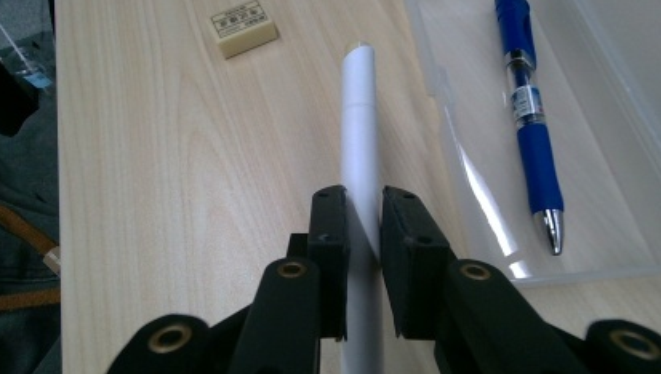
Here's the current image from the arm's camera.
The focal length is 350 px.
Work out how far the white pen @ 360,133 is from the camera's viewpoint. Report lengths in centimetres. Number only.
10.8
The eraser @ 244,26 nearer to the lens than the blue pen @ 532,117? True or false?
false
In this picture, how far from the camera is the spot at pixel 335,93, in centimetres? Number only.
17.6
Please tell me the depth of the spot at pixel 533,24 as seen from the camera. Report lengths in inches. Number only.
7.3
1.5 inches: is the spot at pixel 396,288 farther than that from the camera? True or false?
true
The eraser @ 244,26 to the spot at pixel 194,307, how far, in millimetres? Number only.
141
